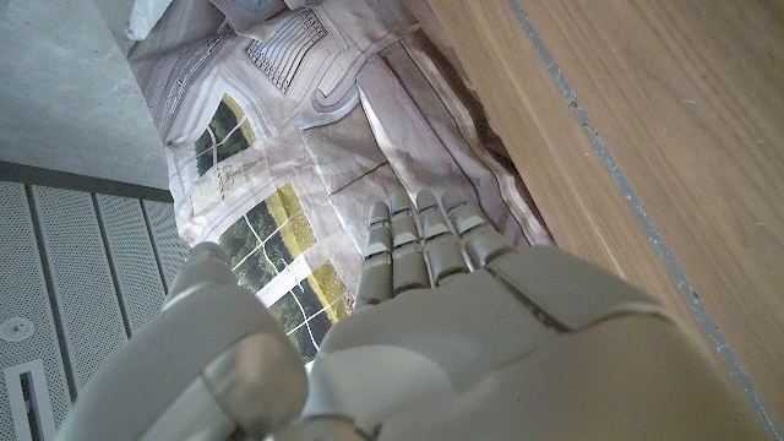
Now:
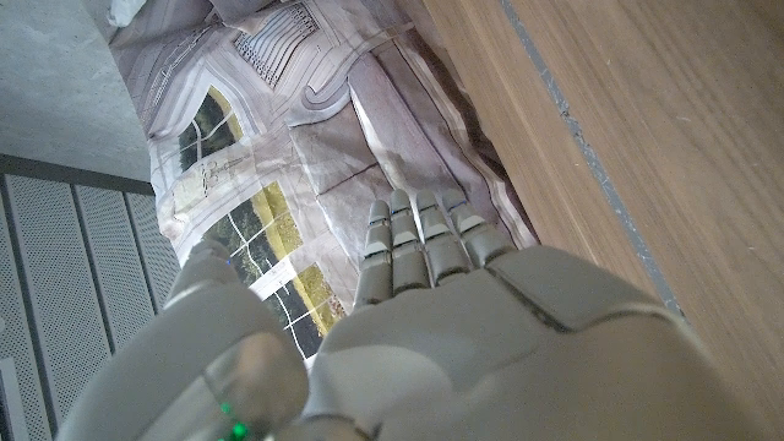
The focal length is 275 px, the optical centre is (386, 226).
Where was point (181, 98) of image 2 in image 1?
[197, 106]
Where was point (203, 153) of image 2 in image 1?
[219, 158]
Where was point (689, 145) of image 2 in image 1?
[695, 126]
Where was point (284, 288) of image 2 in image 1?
[299, 286]
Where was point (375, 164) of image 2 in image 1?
[385, 163]
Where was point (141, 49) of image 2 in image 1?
[158, 61]
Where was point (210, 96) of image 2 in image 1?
[223, 102]
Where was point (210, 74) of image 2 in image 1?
[223, 81]
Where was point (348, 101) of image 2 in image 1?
[357, 102]
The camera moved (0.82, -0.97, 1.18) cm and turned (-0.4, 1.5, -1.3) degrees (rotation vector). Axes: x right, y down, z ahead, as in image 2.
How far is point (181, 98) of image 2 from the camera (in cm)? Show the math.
Same point in image 1: (197, 106)
Lens distortion: small, but non-square pixels can throw off triangulation
Depth ≈ 72.2 cm
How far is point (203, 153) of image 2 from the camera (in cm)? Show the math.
Same point in image 1: (219, 158)
Lens distortion: small
Corrected for the turn = (219, 158) rotated by (0.4, -1.5, 1.3) degrees = (210, 151)
Disparity in x = 210 − 203 = 7 px, too small to triangulate
Depth ≈ 69.2 cm
